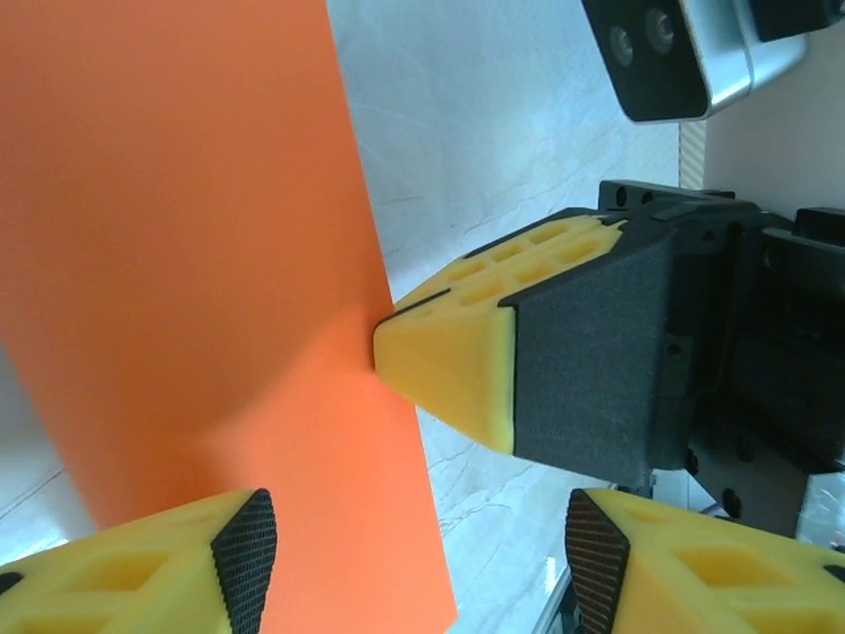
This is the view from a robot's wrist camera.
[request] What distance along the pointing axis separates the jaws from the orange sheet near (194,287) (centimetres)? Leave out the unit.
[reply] 3
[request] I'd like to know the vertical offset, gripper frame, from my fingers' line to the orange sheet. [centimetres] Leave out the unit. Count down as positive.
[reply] -3
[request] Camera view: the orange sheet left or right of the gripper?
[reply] left
